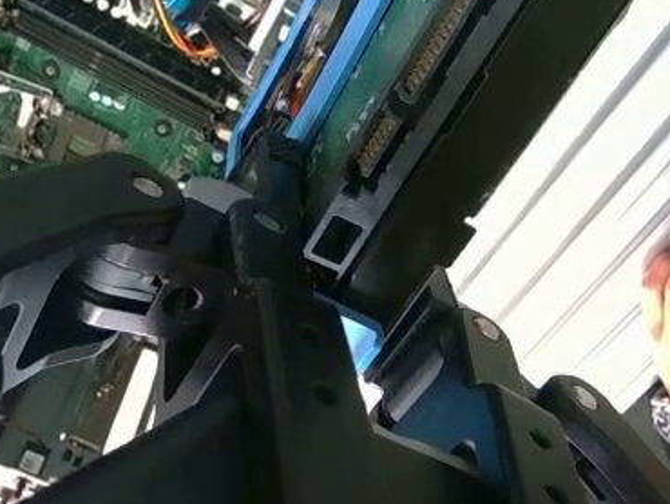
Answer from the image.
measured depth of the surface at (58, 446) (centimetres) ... 41.2
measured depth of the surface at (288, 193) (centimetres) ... 13.6
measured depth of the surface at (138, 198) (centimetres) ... 10.4
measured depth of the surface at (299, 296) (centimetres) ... 9.8
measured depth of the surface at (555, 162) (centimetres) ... 47.2
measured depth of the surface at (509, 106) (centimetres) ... 11.4
